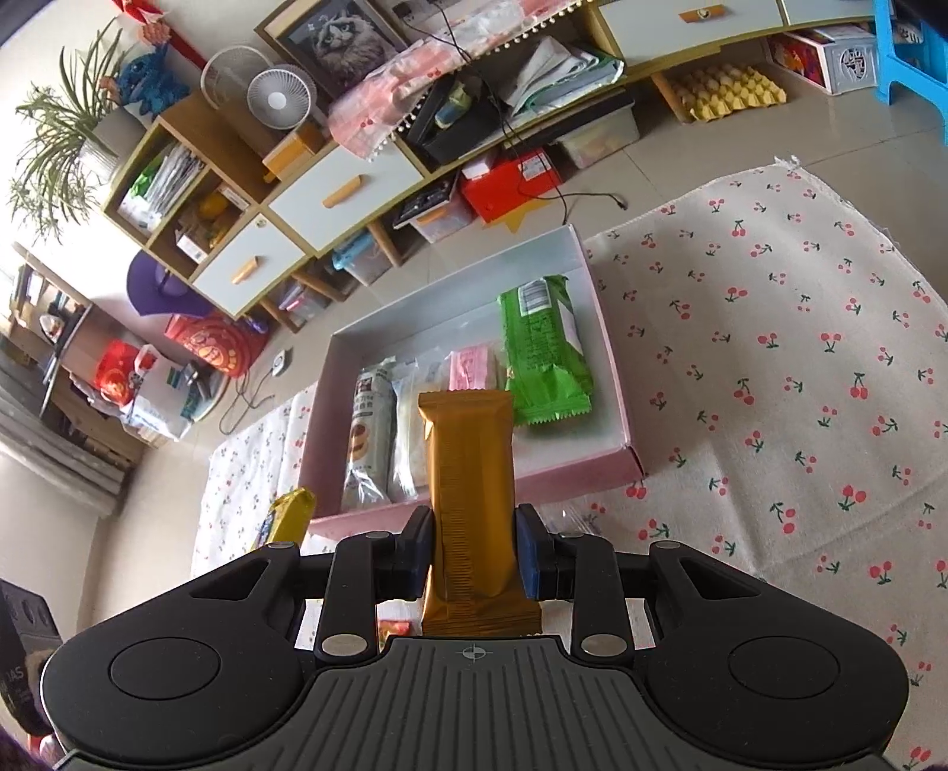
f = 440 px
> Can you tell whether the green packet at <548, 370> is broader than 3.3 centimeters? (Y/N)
Y
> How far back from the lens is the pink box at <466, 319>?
About 38.1 centimeters
